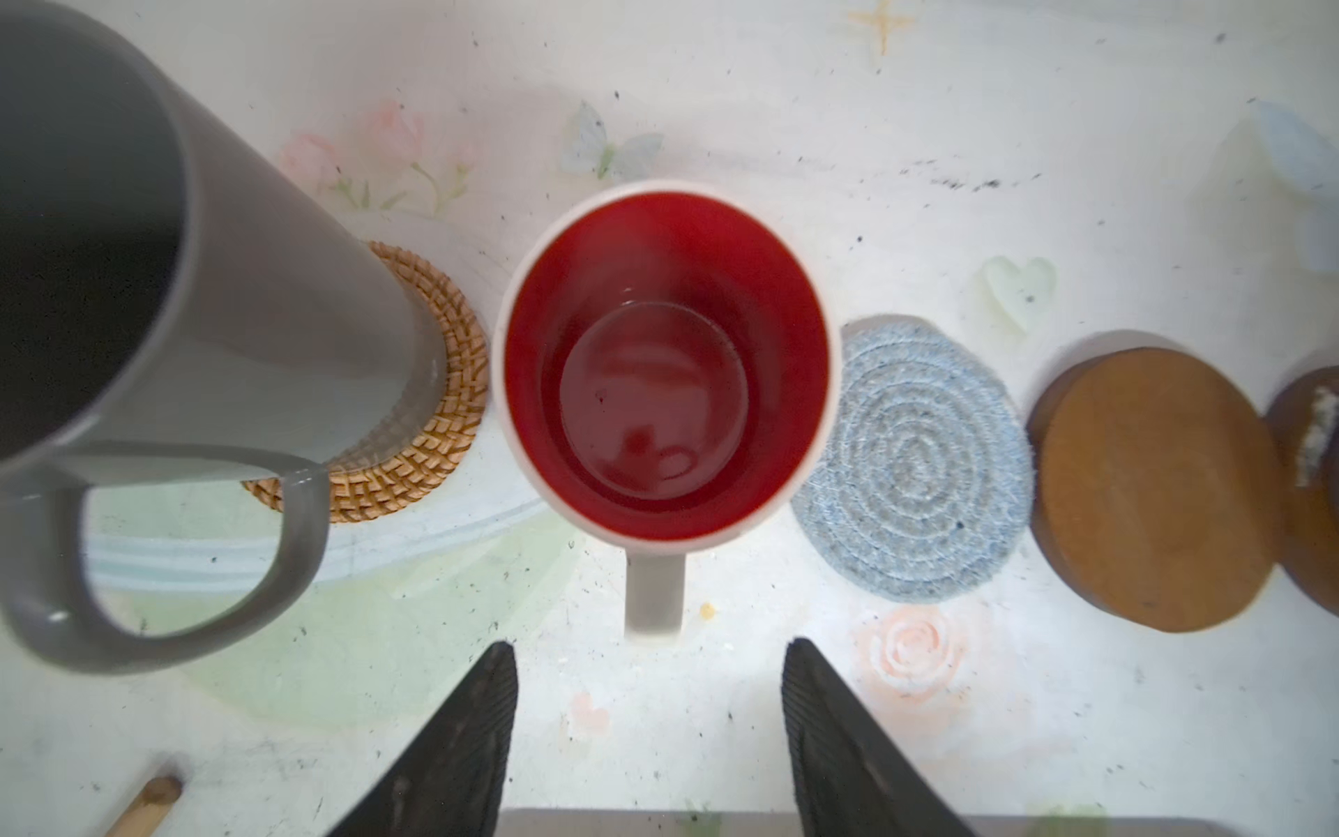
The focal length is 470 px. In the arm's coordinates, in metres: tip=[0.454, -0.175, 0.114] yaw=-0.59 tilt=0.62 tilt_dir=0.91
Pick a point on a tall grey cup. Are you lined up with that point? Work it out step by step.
Tall grey cup: at (182, 304)
Going straight down, the gripper lands at: (636, 578)
Offset right in the image ≈ -0.076 m
Offset up in the image ≈ 0.063 m
Image right, in the arm's axes = (cos(yaw), sin(yaw)) = (cos(-0.59), sin(-0.59)) = (0.831, -0.556)
Image up, in the arm's axes = (-sin(yaw), cos(yaw)) = (0.556, 0.831)
Move = offset right * image right + offset up * image up = -0.076 * (0.831, -0.556) + 0.063 * (0.556, 0.831) = (-0.028, 0.095) m
New position = tip + move = (0.454, -0.175) + (-0.028, 0.095) = (0.426, -0.080) m
Distance to move = sqrt((-0.028)^2 + 0.095^2) = 0.099 m
Lined up (within 0.02 m)? 0.099 >= 0.02, so no
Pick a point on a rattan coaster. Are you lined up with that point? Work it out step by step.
Rattan coaster: at (466, 366)
Going straight down, the gripper lands at: (636, 578)
Offset right in the image ≈ -0.069 m
Offset up in the image ≈ 0.080 m
Image right, in the arm's axes = (cos(yaw), sin(yaw)) = (cos(-0.59), sin(-0.59)) = (0.831, -0.556)
Image up, in the arm's axes = (-sin(yaw), cos(yaw)) = (0.556, 0.831)
Move = offset right * image right + offset up * image up = -0.069 * (0.831, -0.556) + 0.080 * (0.556, 0.831) = (-0.013, 0.105) m
New position = tip + move = (0.454, -0.175) + (-0.013, 0.105) = (0.441, -0.070) m
Distance to move = sqrt((-0.013)^2 + 0.105^2) = 0.106 m
Lined up (within 0.02 m)? 0.106 >= 0.02, so no
